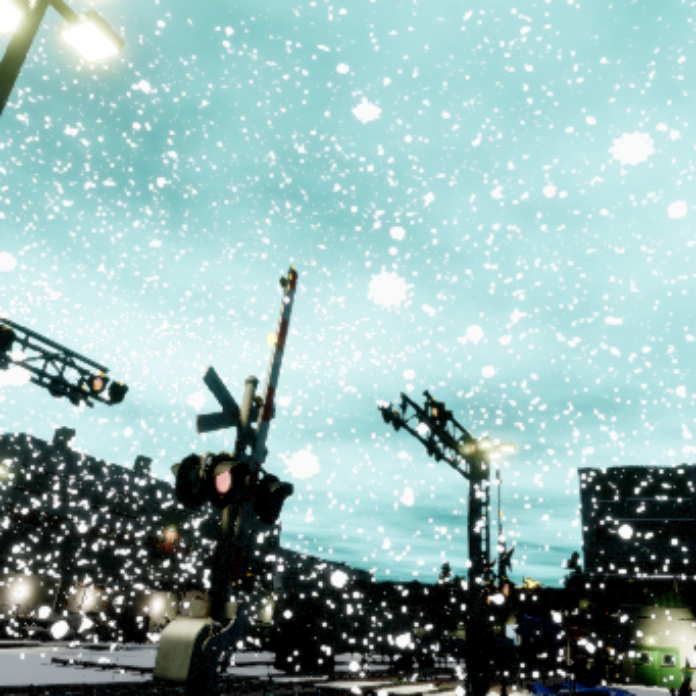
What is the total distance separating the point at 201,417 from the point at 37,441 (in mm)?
54096

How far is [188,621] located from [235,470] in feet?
6.41

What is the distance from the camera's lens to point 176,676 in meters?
8.25

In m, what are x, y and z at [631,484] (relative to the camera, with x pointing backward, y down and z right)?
(-49.05, 10.56, 22.09)

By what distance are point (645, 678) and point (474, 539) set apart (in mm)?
28909

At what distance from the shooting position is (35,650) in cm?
4125

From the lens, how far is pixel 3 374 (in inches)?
268

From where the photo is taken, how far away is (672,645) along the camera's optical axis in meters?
43.9

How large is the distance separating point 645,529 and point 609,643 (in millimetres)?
8657

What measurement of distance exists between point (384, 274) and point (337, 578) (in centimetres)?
398

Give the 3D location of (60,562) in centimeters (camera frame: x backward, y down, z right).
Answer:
(-5851, 1819, -2409)

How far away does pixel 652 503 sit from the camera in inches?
1891

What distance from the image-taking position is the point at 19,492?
55680 millimetres

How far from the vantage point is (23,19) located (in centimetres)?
930

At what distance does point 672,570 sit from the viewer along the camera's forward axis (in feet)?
150

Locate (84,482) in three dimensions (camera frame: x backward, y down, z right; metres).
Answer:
(-61.44, 12.07, -23.29)

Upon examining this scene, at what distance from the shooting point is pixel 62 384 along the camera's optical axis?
1992cm
